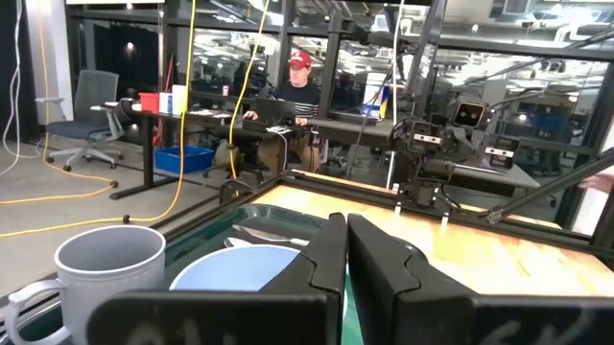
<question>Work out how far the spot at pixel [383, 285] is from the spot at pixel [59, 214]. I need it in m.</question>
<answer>Around 2.993 meters, point to point.</answer>
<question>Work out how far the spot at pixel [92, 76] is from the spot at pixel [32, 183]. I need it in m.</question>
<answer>Around 1.364 meters, point to point.</answer>
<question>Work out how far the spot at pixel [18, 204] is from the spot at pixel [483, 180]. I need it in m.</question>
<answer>Around 3.170 meters, point to point.</answer>
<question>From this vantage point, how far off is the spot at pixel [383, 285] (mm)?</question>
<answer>I'd estimate 65 millimeters.</answer>
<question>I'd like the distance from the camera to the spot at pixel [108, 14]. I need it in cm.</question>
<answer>374.1 centimeters, roughly.</answer>
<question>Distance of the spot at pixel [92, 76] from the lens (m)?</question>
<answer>Around 3.462 meters.</answer>
